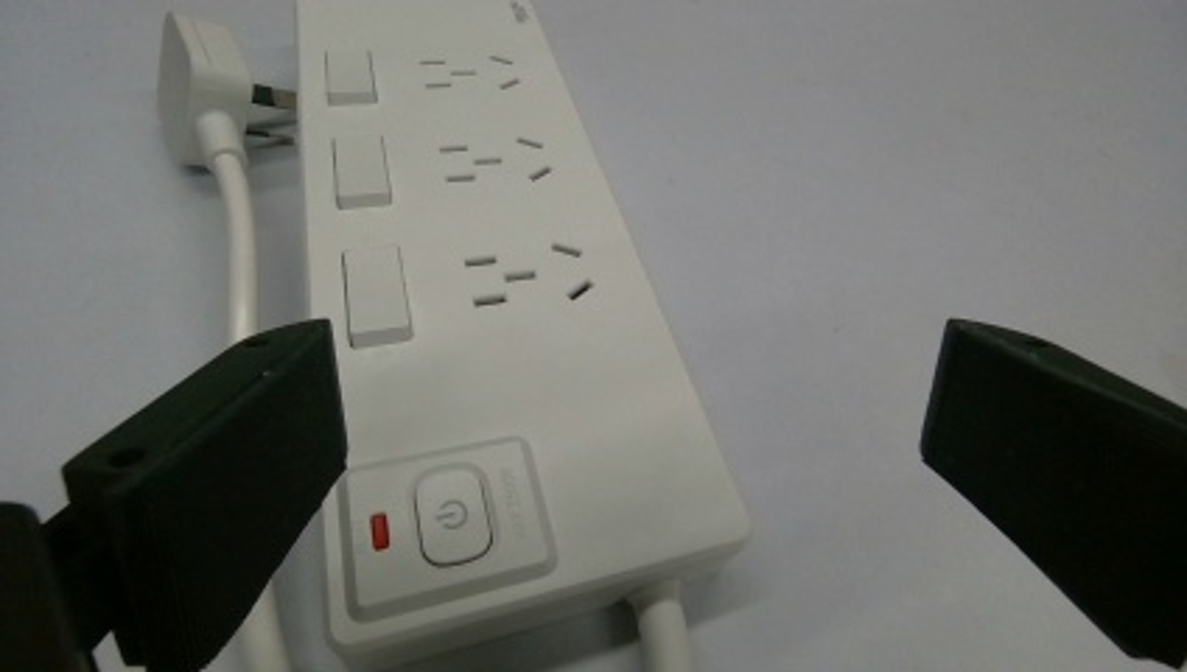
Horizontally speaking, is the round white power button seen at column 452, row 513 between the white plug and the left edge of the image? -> no
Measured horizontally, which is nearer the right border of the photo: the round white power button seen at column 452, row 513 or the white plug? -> the round white power button
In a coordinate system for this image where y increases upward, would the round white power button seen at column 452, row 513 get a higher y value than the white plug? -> no
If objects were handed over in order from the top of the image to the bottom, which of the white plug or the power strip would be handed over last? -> the power strip
